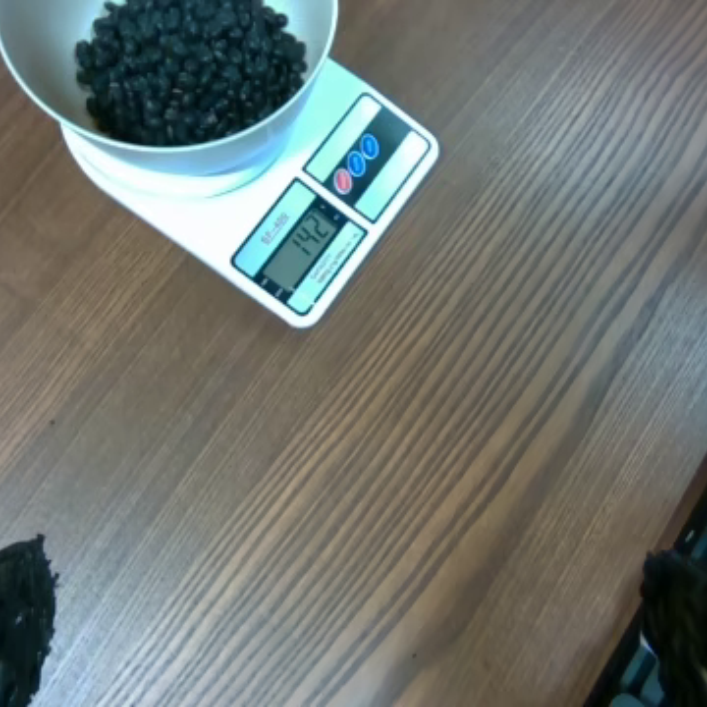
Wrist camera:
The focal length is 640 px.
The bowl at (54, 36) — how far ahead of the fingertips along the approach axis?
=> About 311 millimetres.
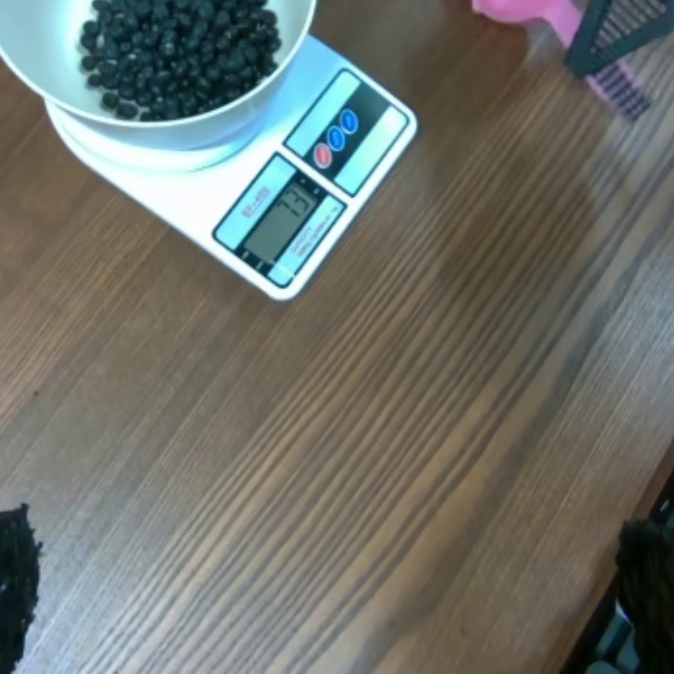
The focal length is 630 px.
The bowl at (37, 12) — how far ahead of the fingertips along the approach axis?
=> About 309 millimetres.
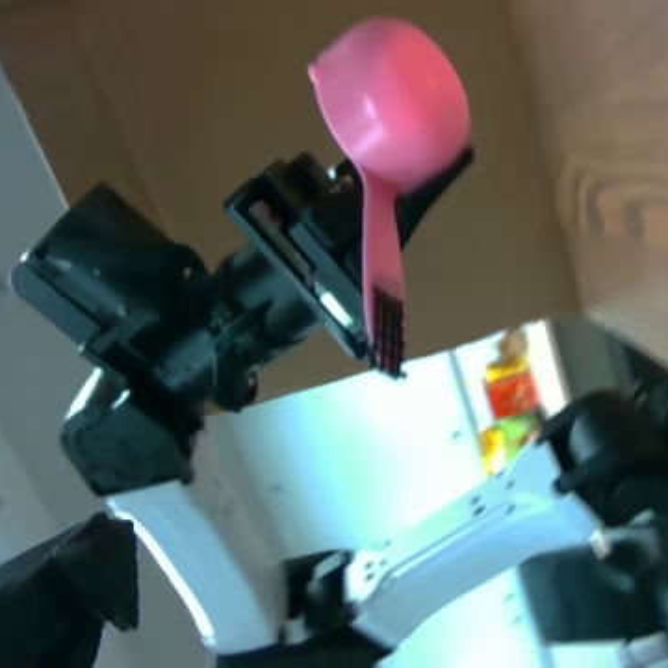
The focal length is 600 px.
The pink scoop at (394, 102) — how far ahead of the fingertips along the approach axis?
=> About 183 millimetres.
